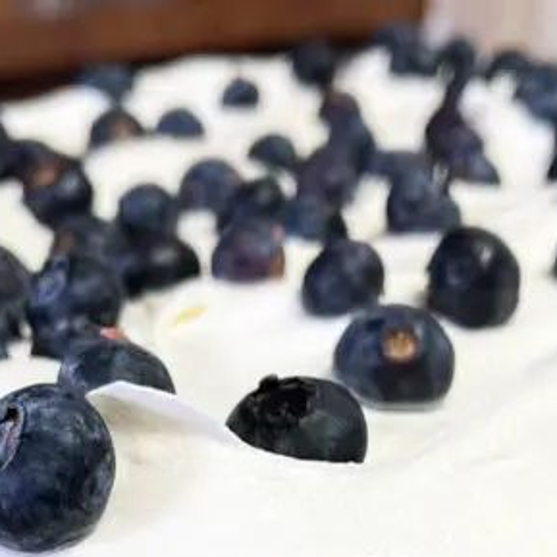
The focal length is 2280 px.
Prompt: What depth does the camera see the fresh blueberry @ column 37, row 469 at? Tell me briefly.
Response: I'd estimate 203 millimeters.

